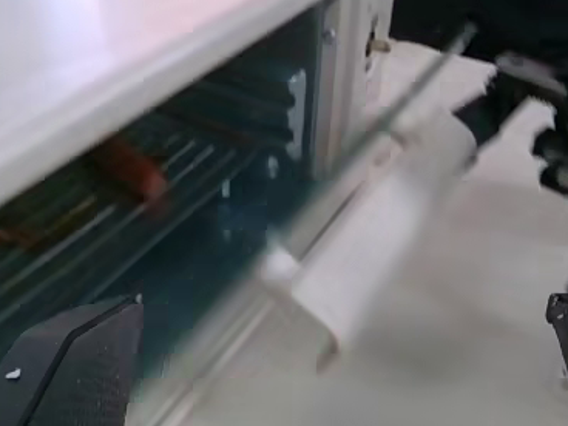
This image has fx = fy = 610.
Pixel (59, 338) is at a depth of 7.7 cm.
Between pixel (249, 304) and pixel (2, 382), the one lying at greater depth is pixel (249, 304).
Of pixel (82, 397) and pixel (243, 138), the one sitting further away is pixel (243, 138).
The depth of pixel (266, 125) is 36.5 cm.
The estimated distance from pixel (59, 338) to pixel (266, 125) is 29.6 cm.
